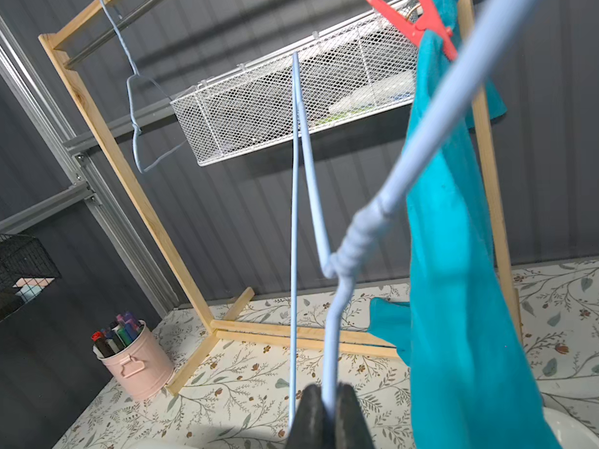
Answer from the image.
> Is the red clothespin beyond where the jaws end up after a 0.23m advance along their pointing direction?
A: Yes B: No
B
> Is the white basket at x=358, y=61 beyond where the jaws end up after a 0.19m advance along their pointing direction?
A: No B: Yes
B
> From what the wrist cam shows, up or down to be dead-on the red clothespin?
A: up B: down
A
